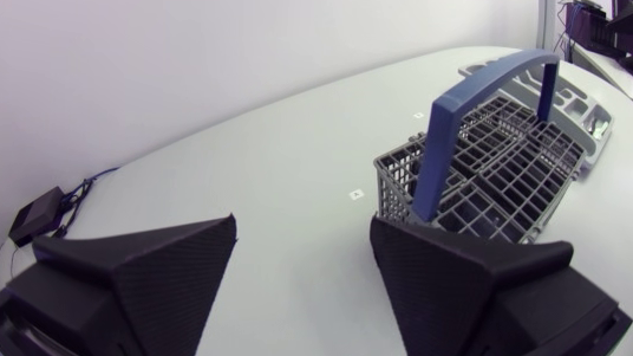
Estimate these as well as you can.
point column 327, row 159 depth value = 44 cm
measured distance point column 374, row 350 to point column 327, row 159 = 30 cm
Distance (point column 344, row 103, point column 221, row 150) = 28 cm
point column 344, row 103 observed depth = 57 cm
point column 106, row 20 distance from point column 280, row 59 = 42 cm
